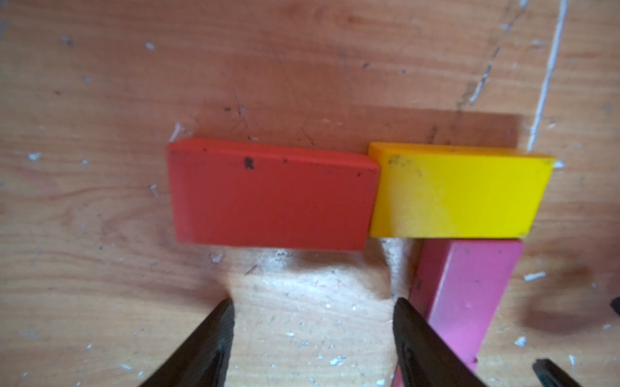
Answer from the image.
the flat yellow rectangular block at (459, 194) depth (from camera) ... 7 cm.
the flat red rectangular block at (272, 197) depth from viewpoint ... 6 cm.
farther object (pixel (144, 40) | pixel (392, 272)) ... Pixel (392, 272).
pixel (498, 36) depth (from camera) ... 7 cm.
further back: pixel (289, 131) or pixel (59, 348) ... Pixel (59, 348).
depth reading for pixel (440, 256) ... 8 cm.
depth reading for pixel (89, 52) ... 6 cm.
